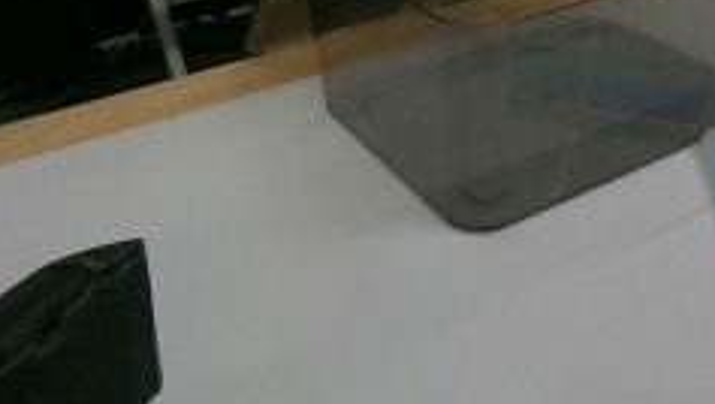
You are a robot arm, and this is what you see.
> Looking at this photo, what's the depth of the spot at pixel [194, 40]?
78.6 inches
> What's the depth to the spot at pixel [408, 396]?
9.1 inches
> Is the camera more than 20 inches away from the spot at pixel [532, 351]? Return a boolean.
false
